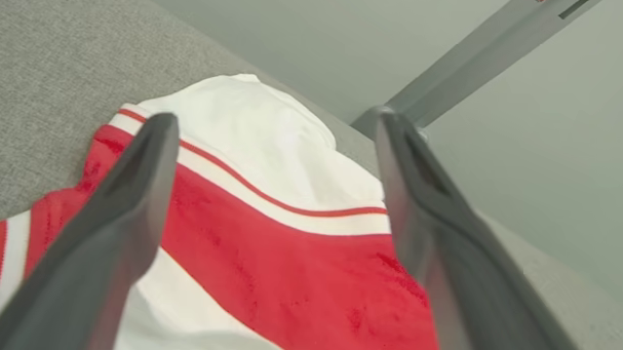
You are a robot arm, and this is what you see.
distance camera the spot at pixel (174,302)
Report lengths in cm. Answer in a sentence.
From the viewpoint of this photo, the spot at pixel (174,302) is 19.4cm away.
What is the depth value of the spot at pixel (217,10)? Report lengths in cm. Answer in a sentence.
From the lens, the spot at pixel (217,10) is about 59.3cm away.
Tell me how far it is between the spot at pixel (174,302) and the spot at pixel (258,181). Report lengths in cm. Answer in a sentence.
The vector from the spot at pixel (174,302) to the spot at pixel (258,181) has a length of 8.3cm.
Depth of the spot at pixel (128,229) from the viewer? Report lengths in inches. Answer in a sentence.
The spot at pixel (128,229) is at a depth of 3.1in.
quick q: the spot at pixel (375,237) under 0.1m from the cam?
Nope
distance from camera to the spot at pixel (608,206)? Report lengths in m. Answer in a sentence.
Measured from the camera, the spot at pixel (608,206) is 0.805m away.
